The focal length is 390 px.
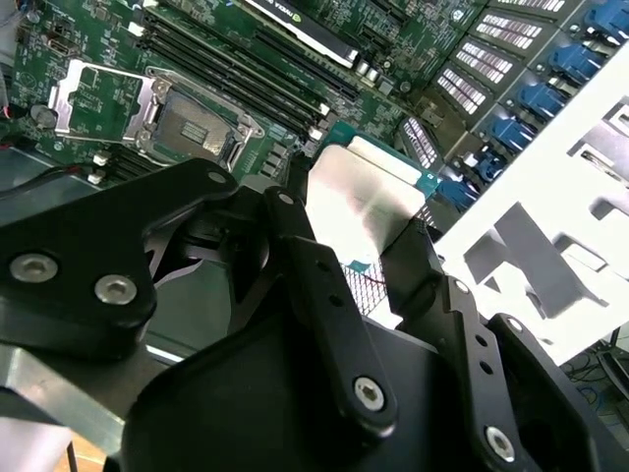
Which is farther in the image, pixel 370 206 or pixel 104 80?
pixel 104 80

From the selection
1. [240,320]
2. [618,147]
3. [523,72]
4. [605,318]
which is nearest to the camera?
[240,320]

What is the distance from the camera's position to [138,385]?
0.063 metres

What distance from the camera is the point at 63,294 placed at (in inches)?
2.38

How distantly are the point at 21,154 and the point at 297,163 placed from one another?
1.027ft

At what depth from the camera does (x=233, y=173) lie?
34.4 cm

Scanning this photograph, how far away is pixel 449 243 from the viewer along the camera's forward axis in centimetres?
20.1

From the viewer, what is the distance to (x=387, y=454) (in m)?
0.062

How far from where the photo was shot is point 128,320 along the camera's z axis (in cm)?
6.2

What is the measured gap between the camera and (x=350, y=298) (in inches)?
3.30

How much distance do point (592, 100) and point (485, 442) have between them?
157mm

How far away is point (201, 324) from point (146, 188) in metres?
0.233

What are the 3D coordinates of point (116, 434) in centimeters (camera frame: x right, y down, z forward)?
(-3.0, 3.0, 5.8)

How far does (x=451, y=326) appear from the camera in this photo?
98 millimetres

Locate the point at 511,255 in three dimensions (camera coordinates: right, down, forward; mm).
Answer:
(190, 20, 370)

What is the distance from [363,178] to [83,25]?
0.880 ft

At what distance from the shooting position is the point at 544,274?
29.3 cm

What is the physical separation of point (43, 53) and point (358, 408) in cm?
35.7

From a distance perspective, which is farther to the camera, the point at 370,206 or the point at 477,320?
the point at 370,206

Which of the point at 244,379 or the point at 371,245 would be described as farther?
the point at 371,245

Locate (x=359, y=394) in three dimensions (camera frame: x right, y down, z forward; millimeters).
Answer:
(8, 26, 64)

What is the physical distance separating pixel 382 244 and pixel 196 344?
7.62 inches

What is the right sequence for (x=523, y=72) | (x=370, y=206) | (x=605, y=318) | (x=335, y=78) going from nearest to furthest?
1. (x=370, y=206)
2. (x=523, y=72)
3. (x=335, y=78)
4. (x=605, y=318)
